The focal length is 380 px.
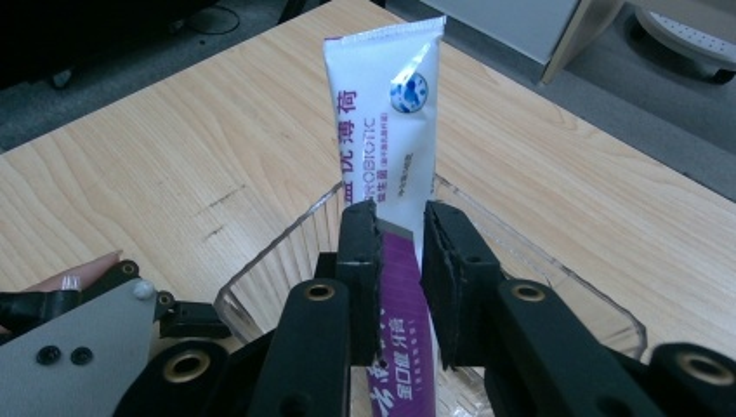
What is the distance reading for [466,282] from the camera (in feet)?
0.247

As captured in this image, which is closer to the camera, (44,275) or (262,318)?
(262,318)

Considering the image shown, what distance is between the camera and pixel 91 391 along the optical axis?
0.313 ft

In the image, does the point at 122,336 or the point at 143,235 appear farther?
the point at 143,235

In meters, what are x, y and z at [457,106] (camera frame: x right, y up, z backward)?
(0.082, 0.093, -0.340)

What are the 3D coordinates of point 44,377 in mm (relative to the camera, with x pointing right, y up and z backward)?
(-78, -41, -91)

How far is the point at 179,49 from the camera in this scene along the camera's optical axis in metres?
1.350

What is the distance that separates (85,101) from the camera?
3.893 feet

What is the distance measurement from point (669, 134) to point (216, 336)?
4.880 ft

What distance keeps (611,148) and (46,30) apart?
1432 millimetres

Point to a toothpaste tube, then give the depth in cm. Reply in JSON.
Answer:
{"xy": [387, 131], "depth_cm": 12.1}

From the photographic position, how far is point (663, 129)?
1216 millimetres

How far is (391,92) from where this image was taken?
0.118 m

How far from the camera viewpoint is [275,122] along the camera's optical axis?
31.7cm

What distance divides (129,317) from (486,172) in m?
0.259

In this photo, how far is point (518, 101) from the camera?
34.9 centimetres

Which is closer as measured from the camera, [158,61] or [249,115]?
[249,115]

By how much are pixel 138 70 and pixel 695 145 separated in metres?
1.844
